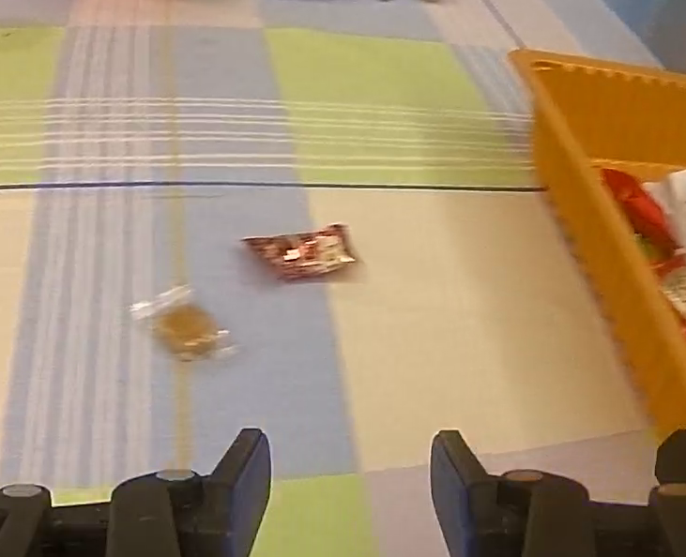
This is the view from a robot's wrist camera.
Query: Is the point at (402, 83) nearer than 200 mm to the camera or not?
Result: no
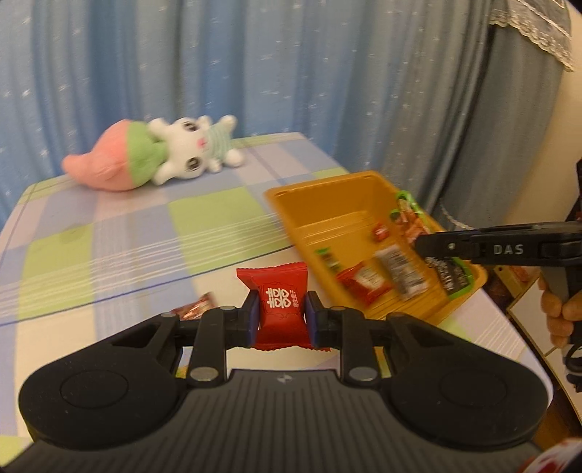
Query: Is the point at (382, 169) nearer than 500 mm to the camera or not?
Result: no
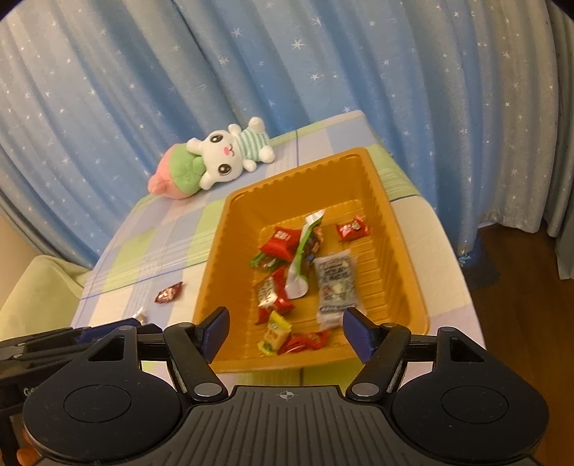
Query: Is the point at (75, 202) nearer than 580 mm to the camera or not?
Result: no
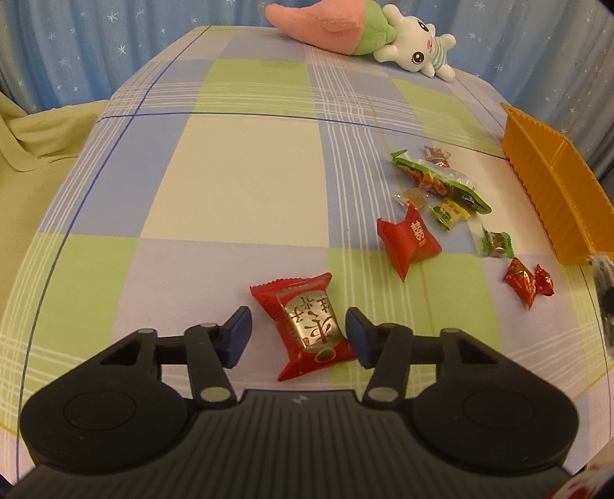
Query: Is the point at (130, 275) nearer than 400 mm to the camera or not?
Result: yes
